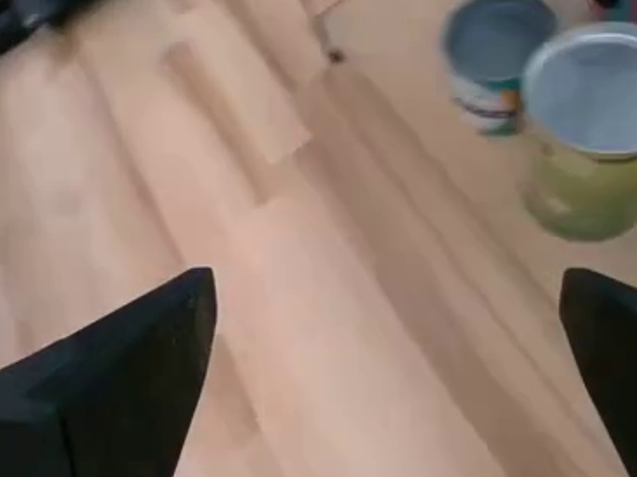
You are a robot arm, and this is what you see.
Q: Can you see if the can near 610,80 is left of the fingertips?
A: No.
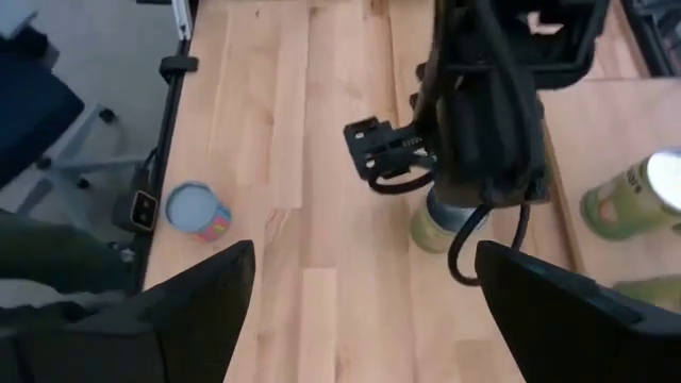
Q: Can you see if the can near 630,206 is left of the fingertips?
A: No.
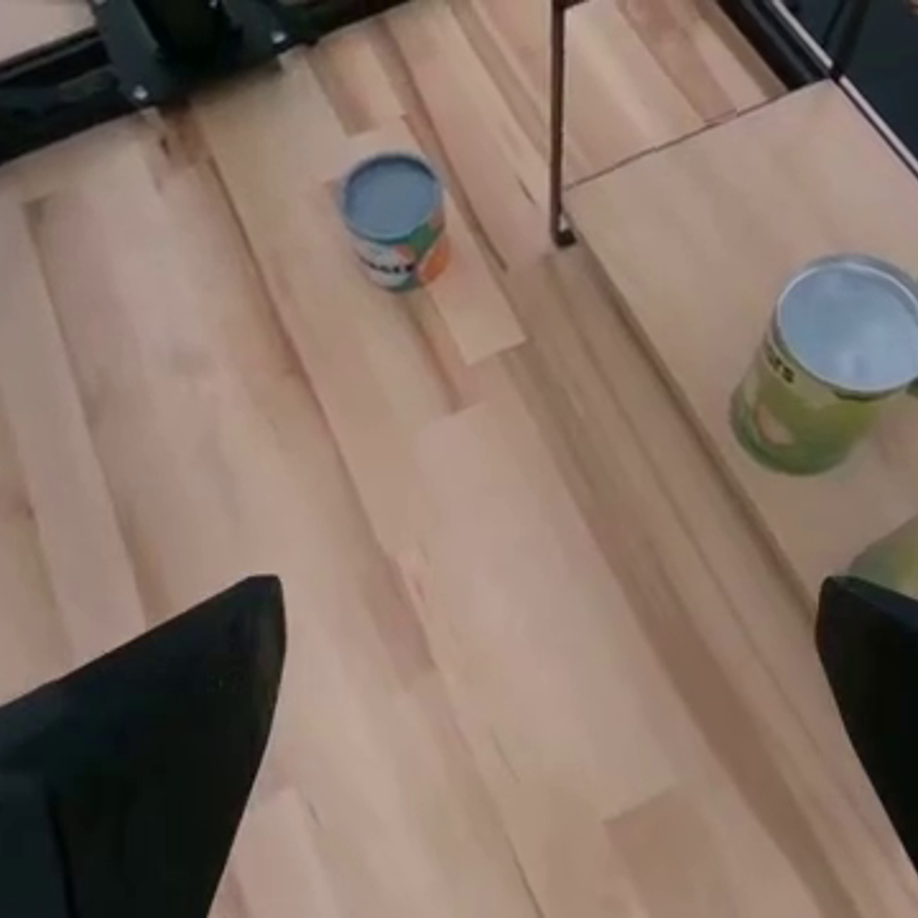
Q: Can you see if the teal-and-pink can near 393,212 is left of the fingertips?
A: Yes.
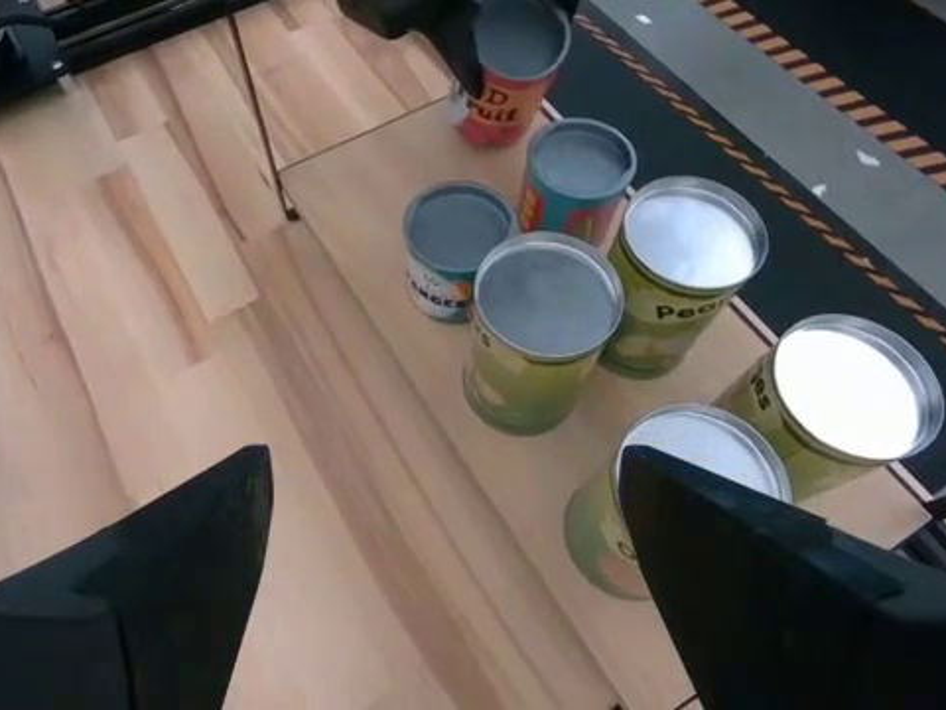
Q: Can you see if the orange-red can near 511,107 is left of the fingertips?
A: No.
